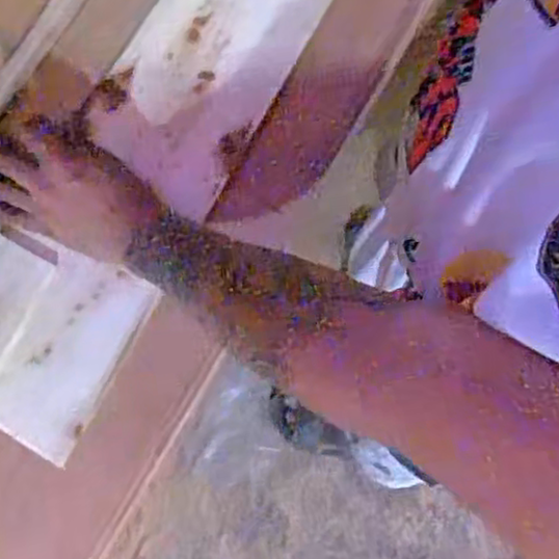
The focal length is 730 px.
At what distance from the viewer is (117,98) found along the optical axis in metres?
0.615

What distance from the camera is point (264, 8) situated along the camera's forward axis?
25.25 inches

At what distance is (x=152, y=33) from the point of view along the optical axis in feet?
2.087

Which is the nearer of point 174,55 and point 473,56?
point 473,56

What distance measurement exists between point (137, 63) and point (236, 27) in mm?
93

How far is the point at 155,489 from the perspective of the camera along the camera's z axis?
57.4 cm

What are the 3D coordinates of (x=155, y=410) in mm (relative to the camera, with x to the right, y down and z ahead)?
(-100, 105, 592)

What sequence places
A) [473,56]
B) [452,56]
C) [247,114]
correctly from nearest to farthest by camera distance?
[473,56] < [452,56] < [247,114]

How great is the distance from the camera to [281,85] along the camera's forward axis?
63.5cm

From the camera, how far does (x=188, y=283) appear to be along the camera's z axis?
0.504 meters

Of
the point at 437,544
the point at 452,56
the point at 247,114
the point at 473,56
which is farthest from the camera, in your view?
the point at 247,114

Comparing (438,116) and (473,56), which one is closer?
(473,56)

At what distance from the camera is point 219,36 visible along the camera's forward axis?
63.1 centimetres

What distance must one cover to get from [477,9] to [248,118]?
0.276 meters

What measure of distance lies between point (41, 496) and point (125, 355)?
4.83 inches

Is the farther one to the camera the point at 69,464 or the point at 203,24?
the point at 203,24

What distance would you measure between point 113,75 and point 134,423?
29.6 cm

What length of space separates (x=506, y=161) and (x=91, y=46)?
1.455ft

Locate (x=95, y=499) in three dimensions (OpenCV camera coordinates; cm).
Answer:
(-14.1, 16.7, 56.5)

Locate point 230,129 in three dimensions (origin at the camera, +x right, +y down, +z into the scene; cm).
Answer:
(-4.2, -12.8, 61.8)

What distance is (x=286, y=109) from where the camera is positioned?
633mm

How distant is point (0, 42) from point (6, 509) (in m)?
0.381

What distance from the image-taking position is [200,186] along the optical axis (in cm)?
60.6
